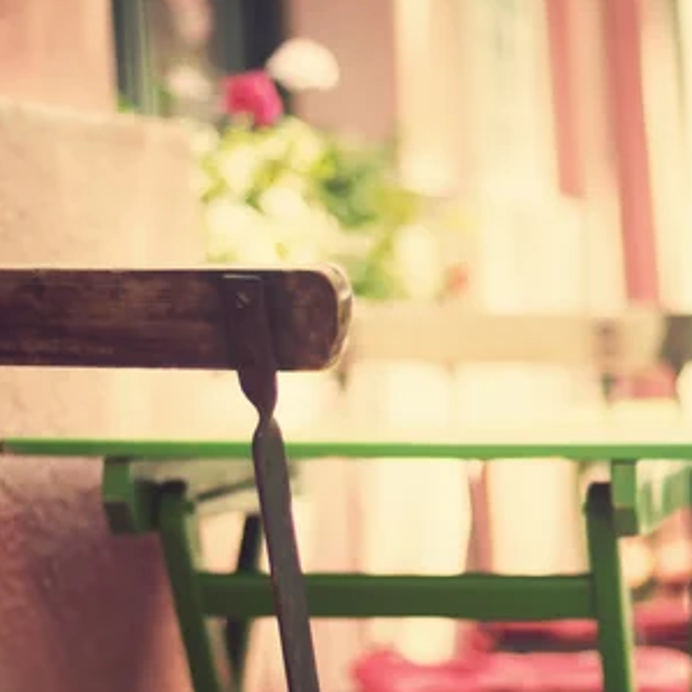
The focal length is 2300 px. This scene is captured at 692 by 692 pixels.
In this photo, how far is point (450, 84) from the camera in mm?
6662

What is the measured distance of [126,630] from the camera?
11.5 feet

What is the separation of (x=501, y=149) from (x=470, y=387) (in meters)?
1.91

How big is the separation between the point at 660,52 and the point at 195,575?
22.5ft

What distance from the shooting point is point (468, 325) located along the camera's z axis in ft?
14.6

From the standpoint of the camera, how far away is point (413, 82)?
6.19 meters

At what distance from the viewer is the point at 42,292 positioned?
2.35 meters

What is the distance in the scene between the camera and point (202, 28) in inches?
225

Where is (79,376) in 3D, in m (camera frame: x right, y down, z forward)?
(-0.39, 0.04, 3.40)

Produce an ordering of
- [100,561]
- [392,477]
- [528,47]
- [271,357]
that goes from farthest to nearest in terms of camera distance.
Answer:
[528,47], [392,477], [100,561], [271,357]

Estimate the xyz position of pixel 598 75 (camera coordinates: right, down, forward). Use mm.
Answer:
(1016, -1089, 9282)

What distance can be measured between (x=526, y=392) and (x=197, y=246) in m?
2.72

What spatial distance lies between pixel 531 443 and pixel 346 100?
3340 millimetres

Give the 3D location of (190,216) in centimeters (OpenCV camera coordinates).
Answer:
(-25, -21, 379)

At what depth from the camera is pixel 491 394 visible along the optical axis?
5.98 m

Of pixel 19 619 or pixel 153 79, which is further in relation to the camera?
pixel 153 79

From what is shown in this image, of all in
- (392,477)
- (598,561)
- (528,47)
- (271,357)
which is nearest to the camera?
(271,357)

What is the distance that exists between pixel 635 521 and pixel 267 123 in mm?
2533

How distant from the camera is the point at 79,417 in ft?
11.1

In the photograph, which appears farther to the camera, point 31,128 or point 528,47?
point 528,47

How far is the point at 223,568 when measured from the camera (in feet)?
12.8

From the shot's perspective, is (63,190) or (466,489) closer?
(63,190)

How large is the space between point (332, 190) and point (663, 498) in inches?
101
